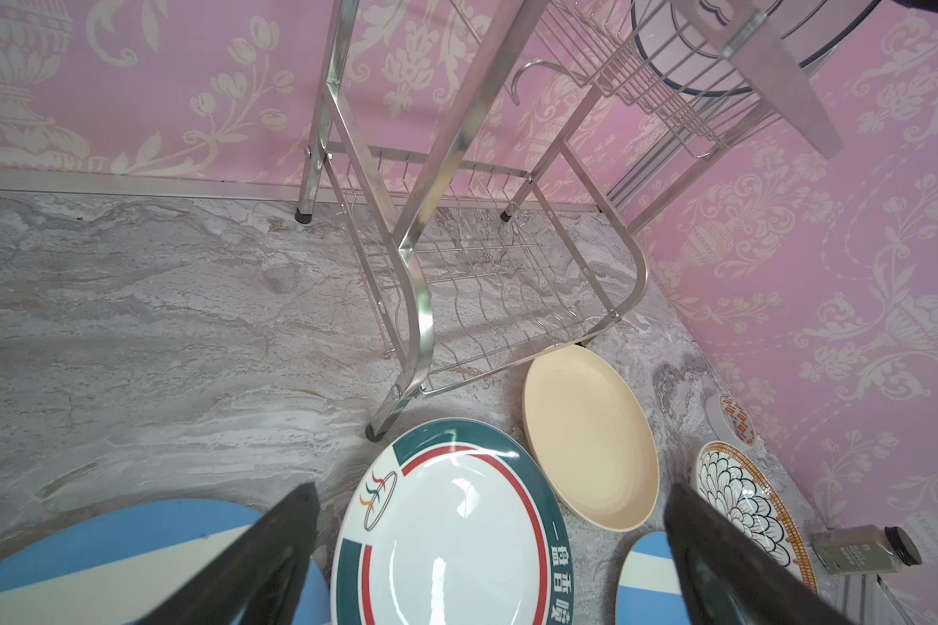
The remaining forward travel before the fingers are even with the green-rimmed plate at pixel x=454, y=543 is 11.9 cm.
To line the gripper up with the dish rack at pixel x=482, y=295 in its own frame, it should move 0.6 cm to the left and 12.1 cm down.
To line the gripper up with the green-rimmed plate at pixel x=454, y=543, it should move 2.8 cm to the left and 21.3 cm down.
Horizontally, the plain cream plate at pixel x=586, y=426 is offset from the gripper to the right.
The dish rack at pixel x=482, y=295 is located 38.5 cm from the end effector's fingertips.
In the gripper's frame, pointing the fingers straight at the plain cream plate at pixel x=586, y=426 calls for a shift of 12.2 cm to the right and 24.5 cm down.
